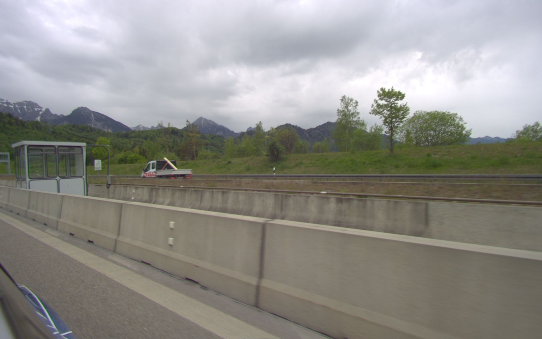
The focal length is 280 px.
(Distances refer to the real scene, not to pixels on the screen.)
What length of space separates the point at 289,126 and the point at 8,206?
32776 mm

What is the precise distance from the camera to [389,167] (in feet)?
83.0

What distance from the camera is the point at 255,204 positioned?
8177 mm

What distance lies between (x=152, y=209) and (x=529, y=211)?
11062 millimetres

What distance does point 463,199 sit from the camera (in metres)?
5.17

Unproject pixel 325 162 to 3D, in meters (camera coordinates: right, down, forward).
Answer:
(6.52, -0.71, 31.35)

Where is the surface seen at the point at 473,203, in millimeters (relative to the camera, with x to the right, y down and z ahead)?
(3663, 609, 4992)

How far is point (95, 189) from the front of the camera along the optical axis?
15.7 metres

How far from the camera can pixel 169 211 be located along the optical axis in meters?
10.6

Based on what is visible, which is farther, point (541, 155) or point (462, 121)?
point (462, 121)

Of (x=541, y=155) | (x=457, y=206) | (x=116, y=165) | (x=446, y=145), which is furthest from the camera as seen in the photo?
(x=116, y=165)

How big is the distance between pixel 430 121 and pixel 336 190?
33.7 meters

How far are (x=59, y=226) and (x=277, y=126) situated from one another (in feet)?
114

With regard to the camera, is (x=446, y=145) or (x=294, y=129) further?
(x=294, y=129)

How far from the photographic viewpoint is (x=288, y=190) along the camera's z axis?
820 centimetres

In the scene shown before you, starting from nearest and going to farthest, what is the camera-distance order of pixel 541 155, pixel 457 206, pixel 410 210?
1. pixel 457 206
2. pixel 410 210
3. pixel 541 155

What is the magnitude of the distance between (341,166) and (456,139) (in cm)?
1586

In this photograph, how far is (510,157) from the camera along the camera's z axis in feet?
67.2

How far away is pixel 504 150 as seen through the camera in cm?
2349

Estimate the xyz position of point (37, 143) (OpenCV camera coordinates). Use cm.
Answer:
(-992, -104, 1222)

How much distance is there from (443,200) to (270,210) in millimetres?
4117

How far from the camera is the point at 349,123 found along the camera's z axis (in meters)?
39.0

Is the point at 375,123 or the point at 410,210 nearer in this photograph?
the point at 410,210
